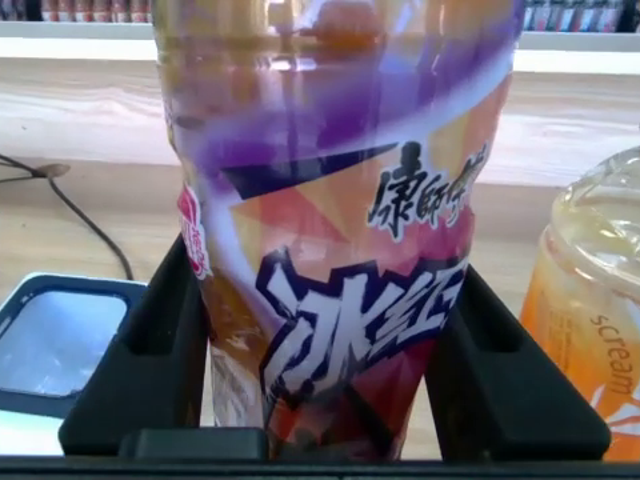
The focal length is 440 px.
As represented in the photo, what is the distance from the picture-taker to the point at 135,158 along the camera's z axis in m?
0.576

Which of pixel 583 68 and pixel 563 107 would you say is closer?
pixel 583 68

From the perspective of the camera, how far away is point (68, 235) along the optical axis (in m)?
0.424

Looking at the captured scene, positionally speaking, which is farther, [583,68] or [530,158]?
[530,158]

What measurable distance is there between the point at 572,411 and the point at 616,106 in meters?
0.517

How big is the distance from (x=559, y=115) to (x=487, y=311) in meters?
0.478

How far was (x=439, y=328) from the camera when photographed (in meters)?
0.088

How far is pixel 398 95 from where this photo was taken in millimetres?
58

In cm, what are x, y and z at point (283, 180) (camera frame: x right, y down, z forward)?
(-0.5, -0.9, 6.3)

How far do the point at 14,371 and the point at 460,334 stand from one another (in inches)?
8.89

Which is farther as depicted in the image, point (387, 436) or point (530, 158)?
point (530, 158)

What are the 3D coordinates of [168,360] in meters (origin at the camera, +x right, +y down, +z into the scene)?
(-0.027, 0.022, 0.076)

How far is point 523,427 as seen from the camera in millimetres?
68

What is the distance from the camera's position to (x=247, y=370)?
86mm

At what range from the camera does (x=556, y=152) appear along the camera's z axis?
0.517 m

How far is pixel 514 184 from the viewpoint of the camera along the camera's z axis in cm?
54.1

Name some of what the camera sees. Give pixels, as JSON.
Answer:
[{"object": "orange bottle", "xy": [619, 320]}]

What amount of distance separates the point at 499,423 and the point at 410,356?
2.1 centimetres
